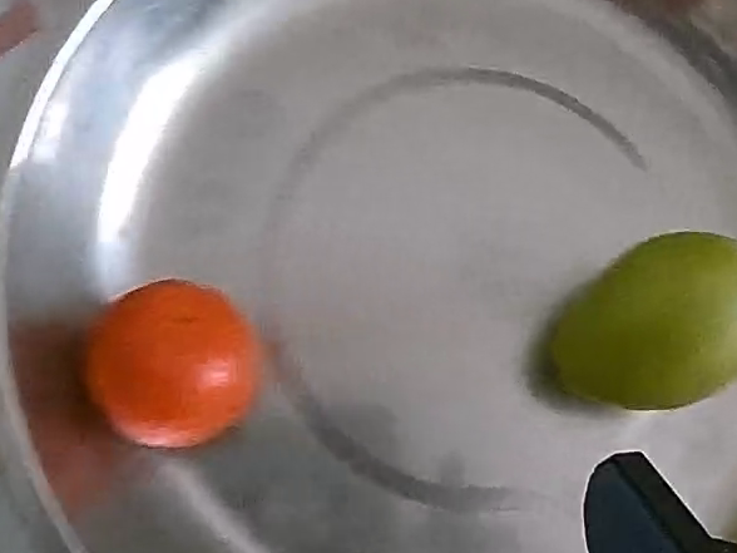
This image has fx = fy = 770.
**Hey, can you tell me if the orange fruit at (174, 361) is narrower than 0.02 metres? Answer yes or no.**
No.

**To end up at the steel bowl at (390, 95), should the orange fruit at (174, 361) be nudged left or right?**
Right.

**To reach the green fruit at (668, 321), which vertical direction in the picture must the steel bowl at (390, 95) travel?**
Down.

